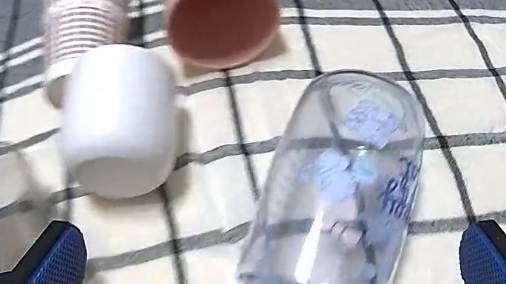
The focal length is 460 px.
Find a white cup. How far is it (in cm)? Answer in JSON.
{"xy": [120, 92], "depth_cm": 22.9}
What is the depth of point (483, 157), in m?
0.26
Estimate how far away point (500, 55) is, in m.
0.30
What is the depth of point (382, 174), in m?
0.18
